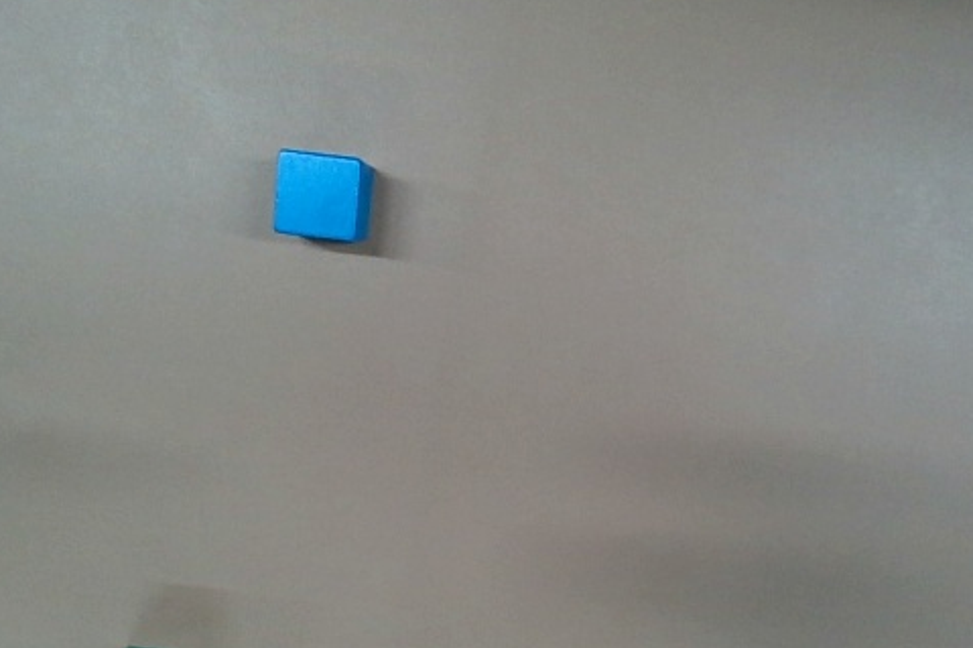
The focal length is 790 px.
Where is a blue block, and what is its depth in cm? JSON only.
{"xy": [323, 189], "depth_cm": 46.3}
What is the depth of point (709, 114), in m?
0.51
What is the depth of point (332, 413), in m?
0.54
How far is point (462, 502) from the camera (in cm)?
55.8
